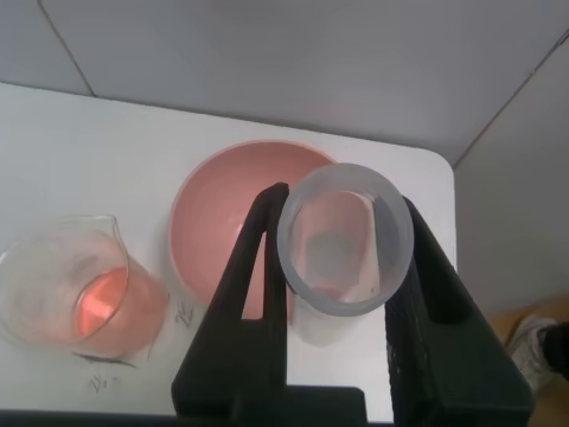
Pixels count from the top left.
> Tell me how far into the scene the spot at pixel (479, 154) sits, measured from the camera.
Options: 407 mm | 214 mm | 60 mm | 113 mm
407 mm
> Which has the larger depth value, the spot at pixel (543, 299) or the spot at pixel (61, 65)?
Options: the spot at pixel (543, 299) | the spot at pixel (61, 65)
the spot at pixel (543, 299)
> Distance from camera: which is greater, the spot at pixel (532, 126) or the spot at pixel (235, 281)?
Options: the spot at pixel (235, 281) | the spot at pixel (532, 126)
the spot at pixel (532, 126)
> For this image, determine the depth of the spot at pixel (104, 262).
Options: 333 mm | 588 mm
333 mm
